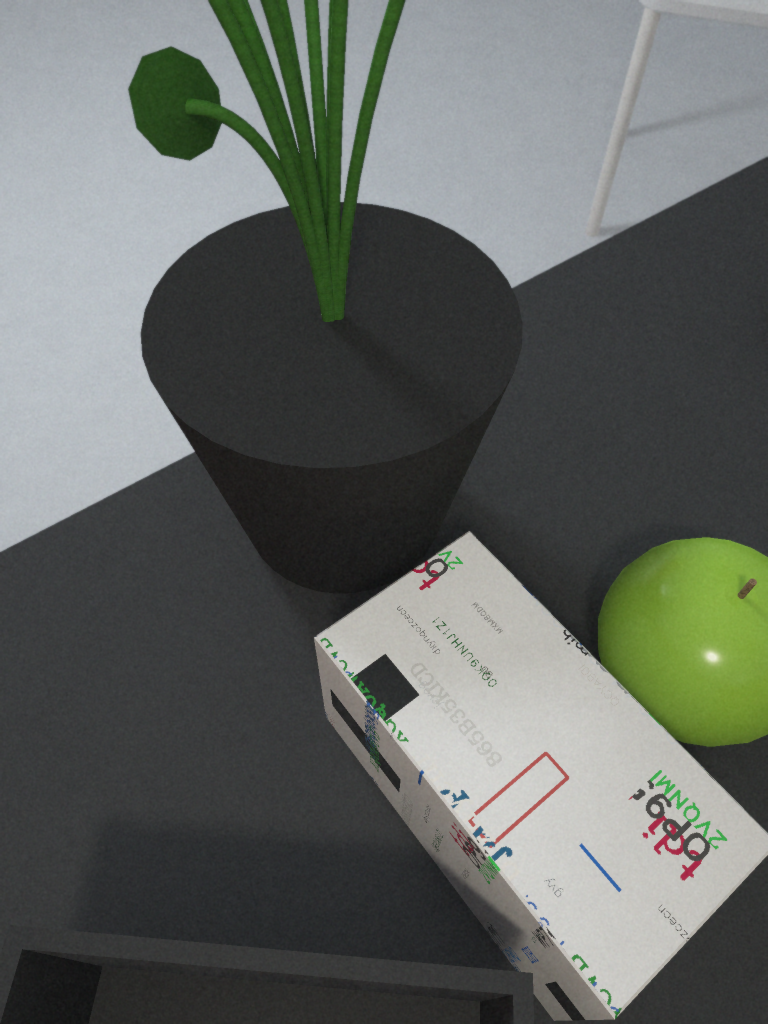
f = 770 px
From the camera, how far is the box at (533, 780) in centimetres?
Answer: 22.5 cm
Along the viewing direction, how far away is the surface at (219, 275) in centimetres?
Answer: 28.4 cm
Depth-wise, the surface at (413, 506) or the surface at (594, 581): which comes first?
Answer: The surface at (413, 506)
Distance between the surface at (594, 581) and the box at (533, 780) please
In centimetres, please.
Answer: 14.6 cm
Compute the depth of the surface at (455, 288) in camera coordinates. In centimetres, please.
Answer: 28.2 cm
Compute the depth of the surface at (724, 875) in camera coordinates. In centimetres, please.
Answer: 21.1 cm
